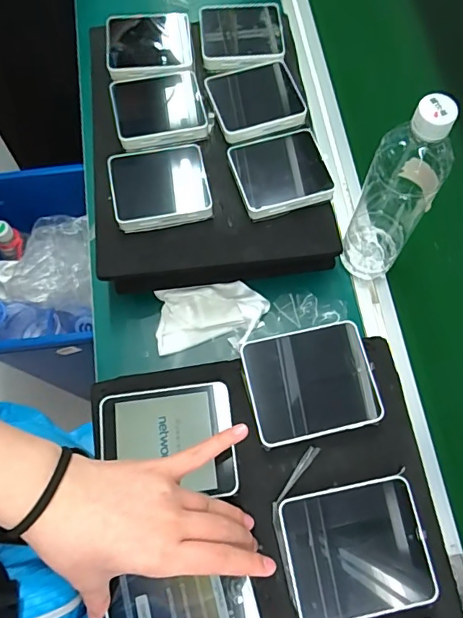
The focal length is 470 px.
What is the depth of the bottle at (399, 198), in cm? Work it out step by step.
Edge pixels: (449, 95), (357, 278)
Actual size ≈ 19.8 cm
Size in the image = √((449 − 357)² + (278 − 95)²) = 205 px
Distance from the camera = focal length × actual size ÷ size in the image = 470 × 19.8 ÷ 205 = 45.4 cm
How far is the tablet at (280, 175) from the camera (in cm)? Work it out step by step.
Edge pixels: (237, 187), (324, 162)
Actual size ≈ 9.7 cm
Size in the image = √((324 − 237)² + (187 − 162)²) = 91 px
Distance from the camera = focal length × actual size ÷ size in the image = 470 × 9.7 ÷ 91 = 50.1 cm
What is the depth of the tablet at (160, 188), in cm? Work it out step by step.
Edge pixels: (111, 196), (208, 182)
Actual size ≈ 10.3 cm
Size in the image = √((208 − 111)² + (196 − 182)²) = 98 px
Distance from the camera = focal length × actual size ÷ size in the image = 470 × 10.3 ÷ 98 = 49.4 cm
